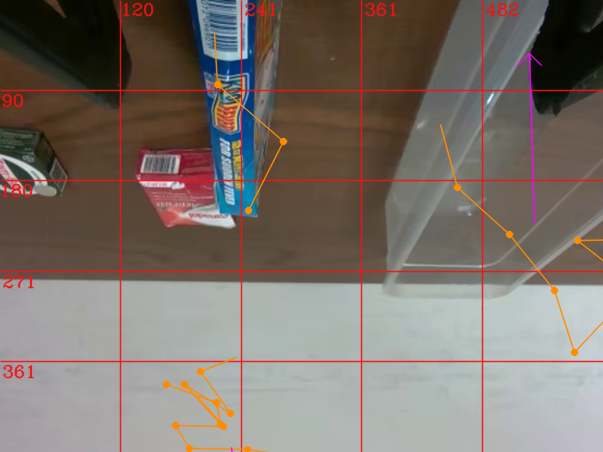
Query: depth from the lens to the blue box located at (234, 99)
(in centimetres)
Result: 17.7 centimeters
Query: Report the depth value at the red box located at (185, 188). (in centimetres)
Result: 35.5 centimeters
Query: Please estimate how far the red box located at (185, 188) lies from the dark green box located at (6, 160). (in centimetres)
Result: 13.9 centimeters
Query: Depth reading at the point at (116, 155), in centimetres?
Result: 37.2 centimeters
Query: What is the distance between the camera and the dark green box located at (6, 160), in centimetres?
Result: 34.2 centimeters
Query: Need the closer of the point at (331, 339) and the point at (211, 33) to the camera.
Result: the point at (211, 33)
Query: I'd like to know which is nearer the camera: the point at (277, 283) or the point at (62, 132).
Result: the point at (62, 132)
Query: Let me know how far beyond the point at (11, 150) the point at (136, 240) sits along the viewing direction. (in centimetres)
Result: 16.9 centimeters
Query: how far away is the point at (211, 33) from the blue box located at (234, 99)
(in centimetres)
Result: 3.4 centimeters
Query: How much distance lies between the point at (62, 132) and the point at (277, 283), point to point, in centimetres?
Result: 34.7 centimeters
